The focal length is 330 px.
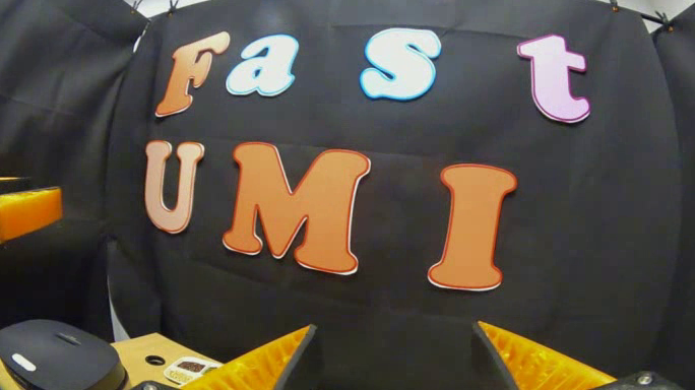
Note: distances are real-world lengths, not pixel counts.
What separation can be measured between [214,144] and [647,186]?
1132 mm

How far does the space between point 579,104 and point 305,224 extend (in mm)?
730

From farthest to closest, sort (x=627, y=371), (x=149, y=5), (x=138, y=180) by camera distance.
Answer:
(x=149, y=5) → (x=138, y=180) → (x=627, y=371)

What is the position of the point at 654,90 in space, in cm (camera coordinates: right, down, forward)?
(82.8, -32.3, 54.7)

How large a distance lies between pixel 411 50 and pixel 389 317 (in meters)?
0.715

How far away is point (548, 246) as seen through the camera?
1.935 ft

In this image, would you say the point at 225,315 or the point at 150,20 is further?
the point at 150,20

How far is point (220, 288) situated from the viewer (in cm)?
82.3

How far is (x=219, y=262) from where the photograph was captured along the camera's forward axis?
82.4 centimetres

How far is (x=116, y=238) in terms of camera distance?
990 mm

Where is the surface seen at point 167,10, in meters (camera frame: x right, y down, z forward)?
(-0.814, -0.867, 1.026)

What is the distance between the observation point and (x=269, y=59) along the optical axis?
82.3 centimetres

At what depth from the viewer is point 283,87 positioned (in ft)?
2.624

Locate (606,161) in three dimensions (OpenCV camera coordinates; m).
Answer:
(0.583, -0.081, 0.568)

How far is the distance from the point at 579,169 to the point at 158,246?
1.198 meters

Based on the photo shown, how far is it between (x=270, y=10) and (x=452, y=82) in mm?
631

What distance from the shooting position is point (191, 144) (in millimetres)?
876

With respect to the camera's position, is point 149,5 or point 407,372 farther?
point 149,5

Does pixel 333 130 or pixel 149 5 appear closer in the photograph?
pixel 333 130

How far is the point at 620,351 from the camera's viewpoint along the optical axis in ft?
1.605

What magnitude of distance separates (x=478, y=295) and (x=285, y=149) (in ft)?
1.907

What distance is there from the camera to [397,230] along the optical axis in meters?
0.682

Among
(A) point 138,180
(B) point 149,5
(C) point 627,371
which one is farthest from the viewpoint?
(B) point 149,5
